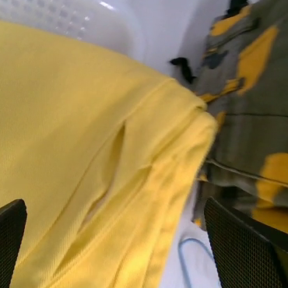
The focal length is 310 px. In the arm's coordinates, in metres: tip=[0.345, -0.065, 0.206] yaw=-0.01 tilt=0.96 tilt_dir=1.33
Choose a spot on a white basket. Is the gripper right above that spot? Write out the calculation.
White basket: pixel (61, 11)
Going straight down, the gripper lands at: (92, 199)
Offset right in the image ~ -0.013 m
Offset up in the image ~ 0.150 m
Image right, in the arm's axes = (cos(yaw), sin(yaw)) = (cos(-0.01), sin(-0.01)) = (1.000, -0.010)
Image up, in the arm's axes = (-sin(yaw), cos(yaw)) = (0.010, 1.000)
Move = offset right * image right + offset up * image up = -0.013 * (1.000, -0.010) + 0.150 * (0.010, 1.000) = (-0.011, 0.150) m
Goal = tip + move = (0.345, -0.065) + (-0.011, 0.150) = (0.334, 0.085) m
Distance to move = sqrt((-0.011)**2 + 0.150**2) = 0.150 m
Lined up (within 0.02 m)? 0.150 >= 0.02, so no
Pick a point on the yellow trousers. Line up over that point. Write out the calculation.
Yellow trousers: pixel (22, 135)
Going straight down, the gripper lands at: (92, 199)
Offset right in the image ~ -0.043 m
Offset up in the image ~ 0.045 m
Image right, in the arm's axes = (cos(yaw), sin(yaw)) = (cos(-0.01), sin(-0.01)) = (1.000, -0.010)
Image up, in the arm's axes = (-sin(yaw), cos(yaw)) = (0.010, 1.000)
Move = offset right * image right + offset up * image up = -0.043 * (1.000, -0.010) + 0.045 * (0.010, 1.000) = (-0.043, 0.045) m
Goal = tip + move = (0.345, -0.065) + (-0.043, 0.045) = (0.302, -0.020) m
Distance to move = sqrt((-0.043)**2 + 0.045**2) = 0.062 m
Lined up to begin with (within 0.02 m)? 0.062 >= 0.02, so no
